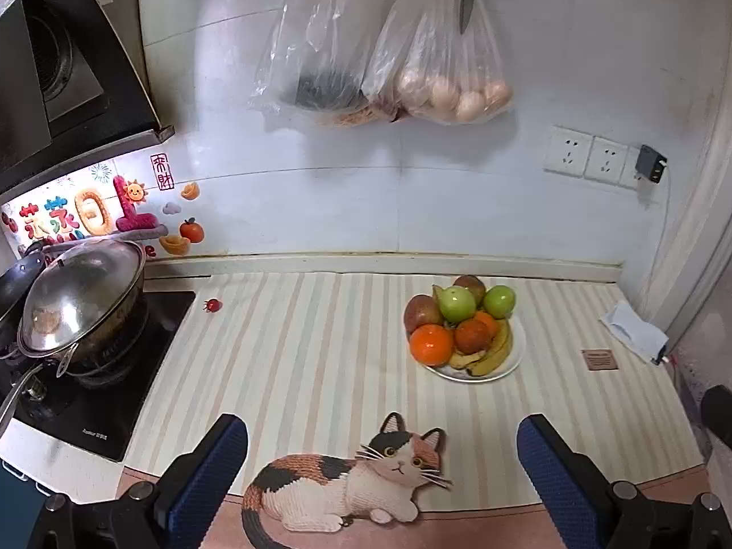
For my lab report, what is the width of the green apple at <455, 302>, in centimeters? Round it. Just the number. 6
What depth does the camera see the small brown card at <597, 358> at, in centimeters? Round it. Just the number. 56
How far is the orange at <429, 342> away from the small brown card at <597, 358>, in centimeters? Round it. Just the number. 34
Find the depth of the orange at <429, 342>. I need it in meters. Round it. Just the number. 0.49
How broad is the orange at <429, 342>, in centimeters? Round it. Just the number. 6
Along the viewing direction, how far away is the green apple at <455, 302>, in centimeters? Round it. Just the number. 51
